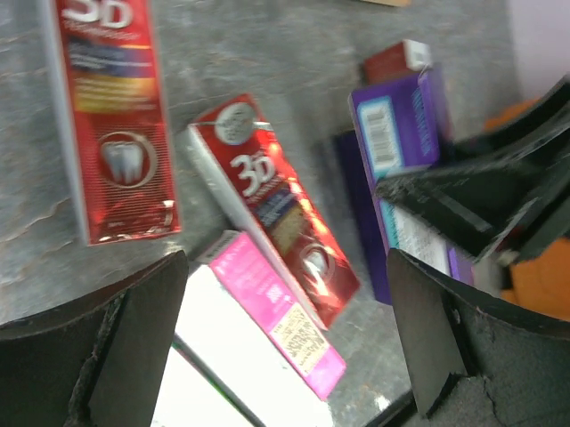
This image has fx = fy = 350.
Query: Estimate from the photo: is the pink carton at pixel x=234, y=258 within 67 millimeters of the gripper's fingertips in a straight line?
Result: Nope.
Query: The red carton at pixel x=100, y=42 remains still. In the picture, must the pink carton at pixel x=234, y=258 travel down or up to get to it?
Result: Up.
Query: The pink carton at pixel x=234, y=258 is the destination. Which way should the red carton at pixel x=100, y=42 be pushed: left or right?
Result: Right.
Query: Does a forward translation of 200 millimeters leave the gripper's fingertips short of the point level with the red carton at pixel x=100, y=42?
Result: Nope.
